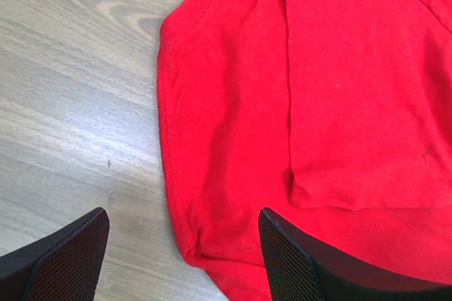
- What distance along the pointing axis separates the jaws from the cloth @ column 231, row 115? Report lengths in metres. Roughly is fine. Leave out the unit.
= 0.11
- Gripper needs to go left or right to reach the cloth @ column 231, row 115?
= right
